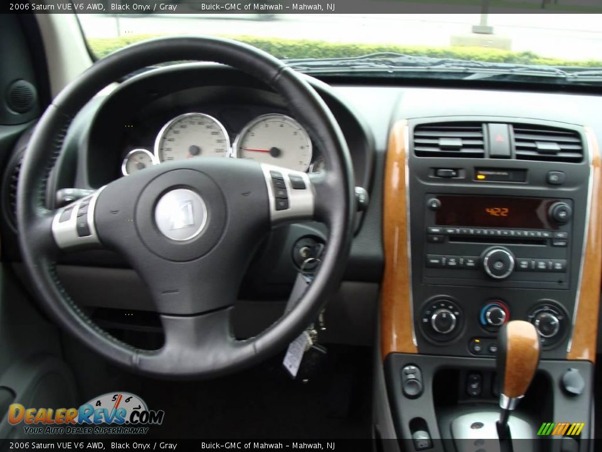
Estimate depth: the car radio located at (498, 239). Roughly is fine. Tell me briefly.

Around 1.10 m.

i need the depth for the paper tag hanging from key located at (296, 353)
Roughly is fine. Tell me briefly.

1.06 m from the camera.

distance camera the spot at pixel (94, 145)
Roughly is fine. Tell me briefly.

1.15 m or so.

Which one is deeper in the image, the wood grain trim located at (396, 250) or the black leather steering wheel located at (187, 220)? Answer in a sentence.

The wood grain trim is further away.

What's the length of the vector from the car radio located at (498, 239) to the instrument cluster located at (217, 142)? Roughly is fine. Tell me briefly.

Looks like 0.41 m.

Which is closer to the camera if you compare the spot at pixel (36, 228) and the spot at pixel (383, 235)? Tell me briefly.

The spot at pixel (36, 228), it seems.

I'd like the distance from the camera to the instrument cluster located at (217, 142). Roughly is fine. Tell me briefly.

About 1.16 m from the camera.

